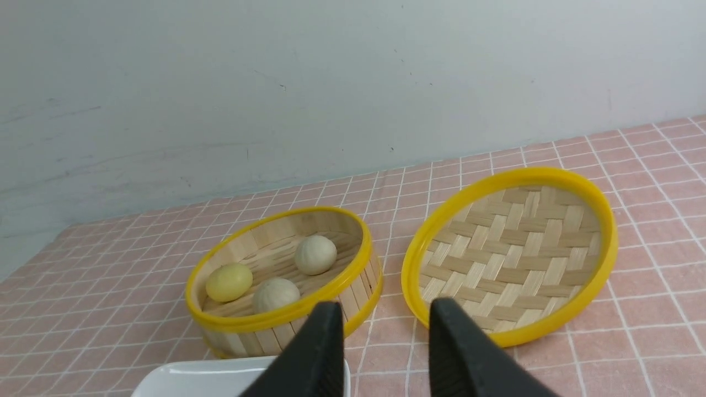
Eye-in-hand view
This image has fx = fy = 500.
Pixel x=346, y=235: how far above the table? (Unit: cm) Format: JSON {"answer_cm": 3.3}
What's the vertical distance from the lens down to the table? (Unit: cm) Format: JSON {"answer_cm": 35.4}
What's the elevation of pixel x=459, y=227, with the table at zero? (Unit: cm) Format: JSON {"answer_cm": 3.8}
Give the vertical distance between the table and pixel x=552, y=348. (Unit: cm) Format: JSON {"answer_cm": 0.0}
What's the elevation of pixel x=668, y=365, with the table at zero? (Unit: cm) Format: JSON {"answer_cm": 0.0}
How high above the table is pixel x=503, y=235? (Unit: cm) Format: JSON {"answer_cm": 3.5}
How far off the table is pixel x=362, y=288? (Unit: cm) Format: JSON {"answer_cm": 3.4}
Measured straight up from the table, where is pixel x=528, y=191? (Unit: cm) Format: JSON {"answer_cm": 6.4}
